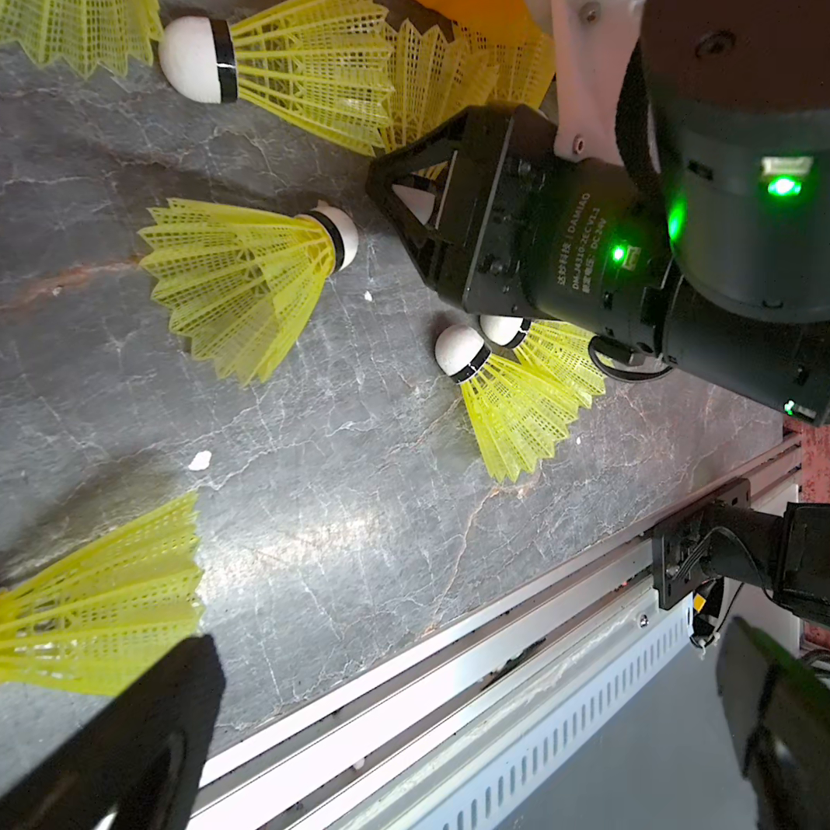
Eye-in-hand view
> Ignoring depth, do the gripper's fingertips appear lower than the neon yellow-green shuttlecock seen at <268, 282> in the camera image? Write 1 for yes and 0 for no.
1.
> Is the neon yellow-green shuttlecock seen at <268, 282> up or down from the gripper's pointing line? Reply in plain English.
It's up in the gripper's frame.
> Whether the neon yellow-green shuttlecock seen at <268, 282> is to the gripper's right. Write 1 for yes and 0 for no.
0
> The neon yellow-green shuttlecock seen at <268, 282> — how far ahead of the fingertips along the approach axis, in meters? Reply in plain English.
About 0.105 m.
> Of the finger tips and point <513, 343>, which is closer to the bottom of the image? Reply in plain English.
The finger tips are closer to the bottom edge than point <513, 343>.
